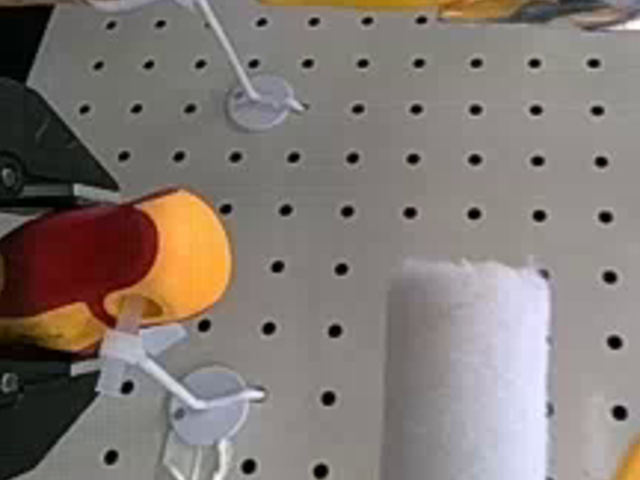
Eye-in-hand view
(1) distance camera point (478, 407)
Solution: ~14.5 cm
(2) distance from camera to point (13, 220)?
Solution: ~33.0 cm
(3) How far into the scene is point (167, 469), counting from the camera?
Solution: ~26.1 cm
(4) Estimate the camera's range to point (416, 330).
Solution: ~15.6 cm
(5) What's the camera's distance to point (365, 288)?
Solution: ~28.3 cm
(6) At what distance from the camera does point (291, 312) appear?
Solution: ~28.3 cm
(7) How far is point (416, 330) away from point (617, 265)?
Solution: ~15.4 cm
